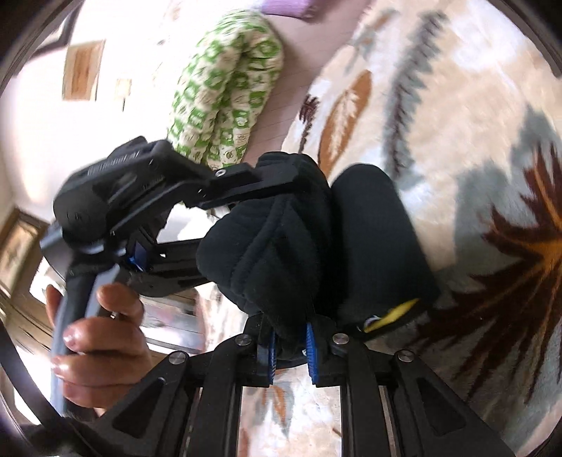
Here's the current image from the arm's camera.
**I need to know which is nearer the camera, the green-and-white checked pillow at column 224, row 95 or the yellow tag at column 400, row 310. Answer in JSON.**
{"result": "yellow tag"}

**camera to pixel column 267, row 357 distance pls
Use cm. Answer in JSON.**
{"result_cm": 7.2}

**Who is nearer to the camera, the pants at column 281, row 246 or pixel column 175, row 120? Answer in JSON.**
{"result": "pants at column 281, row 246"}

**In terms of depth, which comes first from the camera: pixel column 335, row 328 or pixel column 331, row 410? Answer in JSON.**
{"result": "pixel column 335, row 328"}

**Pixel column 312, row 370 nearer to the lens than pixel column 189, row 184? Answer in JSON.**
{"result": true}

